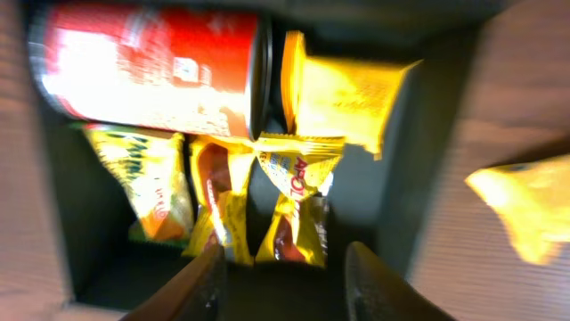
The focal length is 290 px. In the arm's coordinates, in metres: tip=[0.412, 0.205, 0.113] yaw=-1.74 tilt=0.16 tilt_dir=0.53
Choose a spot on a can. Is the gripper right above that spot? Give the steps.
Can: at (143, 66)
Going straight down, the gripper lands at: (297, 177)
Error right in the picture ≈ -0.069 m
Error up in the picture ≈ 0.062 m
Picture right, in the arm's axes = (cos(yaw), sin(yaw)) = (cos(-1.74), sin(-1.74)) = (-0.168, -0.986)
Picture up, in the arm's axes = (-sin(yaw), cos(yaw)) = (0.986, -0.168)
Move = error right × picture right + error up × picture up = -0.069 × (-0.168, -0.986) + 0.062 × (0.986, -0.168) = (0.073, 0.058) m
New position = tip + move = (0.412, 0.205) + (0.073, 0.058) = (0.485, 0.263) m
Distance to move = √(0.073² + 0.058²) = 0.093 m
Lined up (within 0.02 m)? 0.093 ≥ 0.02, so no
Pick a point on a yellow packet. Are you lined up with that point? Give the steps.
Yellow packet: at (523, 188)
Going straight down, the gripper lands at: (297, 177)
Error right in the picture ≈ 0.144 m
Error up in the picture ≈ -0.009 m
Picture right, in the arm's axes = (cos(yaw), sin(yaw)) = (cos(-1.74), sin(-1.74)) = (-0.168, -0.986)
Picture up, in the arm's axes = (-sin(yaw), cos(yaw)) = (0.986, -0.168)
Move = error right × picture right + error up × picture up = 0.144 × (-0.168, -0.986) + (-0.009) × (0.986, -0.168) = (-0.033, -0.140) m
New position = tip + move = (0.412, 0.205) + (-0.033, -0.140) = (0.379, 0.065) m
Distance to move = √((-0.033)² + (-0.140)²) = 0.144 m
Lined up (within 0.02 m)? 0.144 ≥ 0.02, so no
